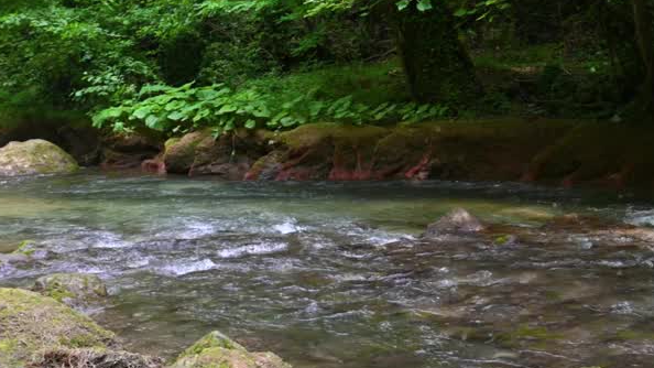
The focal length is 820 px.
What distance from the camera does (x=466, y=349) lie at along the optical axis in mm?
4313

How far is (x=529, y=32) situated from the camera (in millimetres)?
14863

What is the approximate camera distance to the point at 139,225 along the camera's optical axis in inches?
359

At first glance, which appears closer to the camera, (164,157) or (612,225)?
(612,225)

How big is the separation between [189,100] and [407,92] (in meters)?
4.61

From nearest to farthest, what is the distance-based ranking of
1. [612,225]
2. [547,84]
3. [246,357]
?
[246,357] < [612,225] < [547,84]

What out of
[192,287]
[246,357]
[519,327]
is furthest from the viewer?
[192,287]

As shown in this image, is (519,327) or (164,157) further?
(164,157)

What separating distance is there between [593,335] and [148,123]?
11961 mm

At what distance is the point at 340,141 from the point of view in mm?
12441

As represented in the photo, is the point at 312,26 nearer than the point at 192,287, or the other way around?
the point at 192,287

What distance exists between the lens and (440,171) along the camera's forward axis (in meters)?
11.3

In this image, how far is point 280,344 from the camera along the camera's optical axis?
4.65 metres

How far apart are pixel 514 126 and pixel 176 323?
6952 millimetres

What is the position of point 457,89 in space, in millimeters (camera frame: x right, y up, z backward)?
(2078, 1497, -12821)

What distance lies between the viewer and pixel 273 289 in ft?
19.6

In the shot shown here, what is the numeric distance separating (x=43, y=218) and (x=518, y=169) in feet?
19.1

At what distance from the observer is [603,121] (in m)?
10.5

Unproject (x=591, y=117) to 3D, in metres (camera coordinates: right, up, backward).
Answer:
(3.69, 0.93, -11.02)

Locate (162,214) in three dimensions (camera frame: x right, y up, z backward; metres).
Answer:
(-1.86, -0.34, -9.84)

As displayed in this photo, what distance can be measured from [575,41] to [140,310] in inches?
404

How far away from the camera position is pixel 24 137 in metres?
17.7

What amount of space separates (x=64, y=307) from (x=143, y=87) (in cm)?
1213
